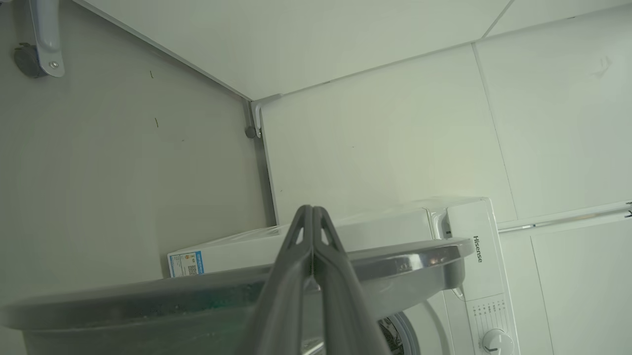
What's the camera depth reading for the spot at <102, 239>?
Close to 51.4 centimetres.
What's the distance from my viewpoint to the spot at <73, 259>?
45.0 centimetres, roughly.
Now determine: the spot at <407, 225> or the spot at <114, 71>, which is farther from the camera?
The spot at <114, 71>.
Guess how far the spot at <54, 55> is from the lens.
That's 49.3 centimetres.
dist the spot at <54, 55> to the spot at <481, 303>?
About 100.0 centimetres, straight-line.
